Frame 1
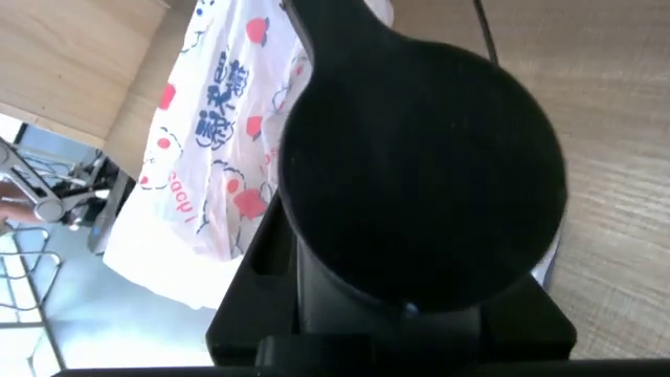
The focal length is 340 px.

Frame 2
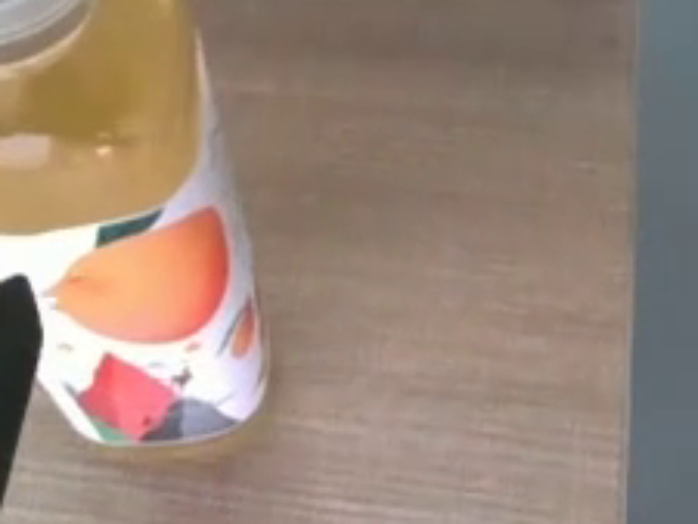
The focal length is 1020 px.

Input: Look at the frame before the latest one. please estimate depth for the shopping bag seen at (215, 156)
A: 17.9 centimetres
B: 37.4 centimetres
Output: B
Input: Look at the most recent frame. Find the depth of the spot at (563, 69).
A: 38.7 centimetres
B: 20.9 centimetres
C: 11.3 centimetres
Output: A
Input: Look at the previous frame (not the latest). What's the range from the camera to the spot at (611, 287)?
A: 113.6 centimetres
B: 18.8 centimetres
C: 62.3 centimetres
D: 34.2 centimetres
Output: B
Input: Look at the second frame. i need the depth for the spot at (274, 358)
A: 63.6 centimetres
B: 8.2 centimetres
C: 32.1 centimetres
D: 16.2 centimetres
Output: C
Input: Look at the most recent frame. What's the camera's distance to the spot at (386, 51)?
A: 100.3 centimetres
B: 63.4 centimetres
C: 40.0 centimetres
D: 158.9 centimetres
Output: C
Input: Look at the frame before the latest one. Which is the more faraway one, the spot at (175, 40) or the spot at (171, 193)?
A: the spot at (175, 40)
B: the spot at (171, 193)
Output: A
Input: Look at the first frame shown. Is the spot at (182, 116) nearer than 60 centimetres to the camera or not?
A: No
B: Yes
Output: B
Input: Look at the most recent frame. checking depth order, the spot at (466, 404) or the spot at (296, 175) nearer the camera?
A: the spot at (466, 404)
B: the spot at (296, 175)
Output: A
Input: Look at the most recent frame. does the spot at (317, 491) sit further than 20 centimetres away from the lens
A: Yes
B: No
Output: A
